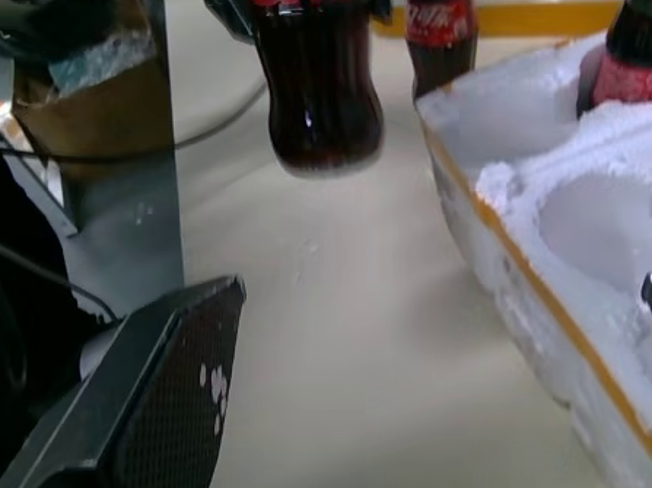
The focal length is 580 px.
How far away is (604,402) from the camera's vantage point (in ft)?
0.73

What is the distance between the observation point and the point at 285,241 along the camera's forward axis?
0.43 meters

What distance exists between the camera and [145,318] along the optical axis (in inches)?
3.00

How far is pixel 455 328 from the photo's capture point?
1.125 feet

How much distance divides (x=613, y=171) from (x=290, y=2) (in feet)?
0.59

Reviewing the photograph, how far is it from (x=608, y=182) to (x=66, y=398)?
10.91 inches

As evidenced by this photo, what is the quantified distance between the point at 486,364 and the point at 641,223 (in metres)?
0.11

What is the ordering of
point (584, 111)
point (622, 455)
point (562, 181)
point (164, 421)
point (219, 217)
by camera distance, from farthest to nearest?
point (219, 217), point (584, 111), point (562, 181), point (622, 455), point (164, 421)

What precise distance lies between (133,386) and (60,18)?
391 mm

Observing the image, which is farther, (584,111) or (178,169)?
(178,169)

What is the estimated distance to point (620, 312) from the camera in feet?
0.73

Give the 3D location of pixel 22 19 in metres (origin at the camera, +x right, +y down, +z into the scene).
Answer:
(-0.191, -0.142, 0.376)

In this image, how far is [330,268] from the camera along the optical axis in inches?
15.68

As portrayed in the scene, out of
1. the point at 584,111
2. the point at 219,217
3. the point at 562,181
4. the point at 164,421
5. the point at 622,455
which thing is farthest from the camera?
the point at 219,217

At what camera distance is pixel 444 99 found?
335 millimetres

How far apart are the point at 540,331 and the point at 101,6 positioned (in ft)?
1.14

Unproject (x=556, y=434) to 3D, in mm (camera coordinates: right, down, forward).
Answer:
(120, 99, 288)

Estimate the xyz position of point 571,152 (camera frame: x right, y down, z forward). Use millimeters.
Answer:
(127, -48, 292)

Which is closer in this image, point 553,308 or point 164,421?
point 164,421

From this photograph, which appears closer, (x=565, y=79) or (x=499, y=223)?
(x=499, y=223)

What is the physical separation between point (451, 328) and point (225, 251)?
0.595ft

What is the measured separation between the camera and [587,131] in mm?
300

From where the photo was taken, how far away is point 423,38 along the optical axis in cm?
41.0
